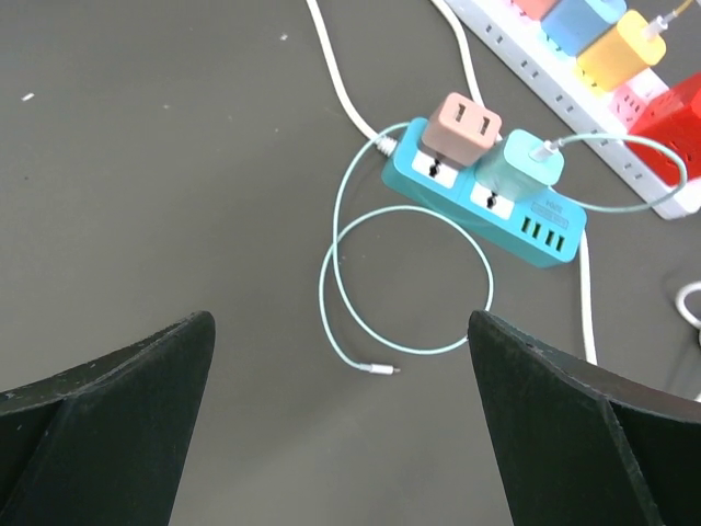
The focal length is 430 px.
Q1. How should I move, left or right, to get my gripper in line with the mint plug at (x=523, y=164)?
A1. right

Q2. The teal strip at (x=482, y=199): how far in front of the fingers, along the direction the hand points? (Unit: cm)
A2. roughly 16.1 cm

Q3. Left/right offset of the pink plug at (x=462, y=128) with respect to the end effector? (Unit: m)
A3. right: 0.075 m

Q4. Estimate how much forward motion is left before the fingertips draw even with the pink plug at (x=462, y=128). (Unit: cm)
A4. roughly 16.0 cm

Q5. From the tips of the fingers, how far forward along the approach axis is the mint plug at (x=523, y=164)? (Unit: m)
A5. roughly 0.150 m

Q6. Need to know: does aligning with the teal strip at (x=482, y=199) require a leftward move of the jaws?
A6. no

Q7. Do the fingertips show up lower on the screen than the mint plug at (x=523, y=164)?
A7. yes

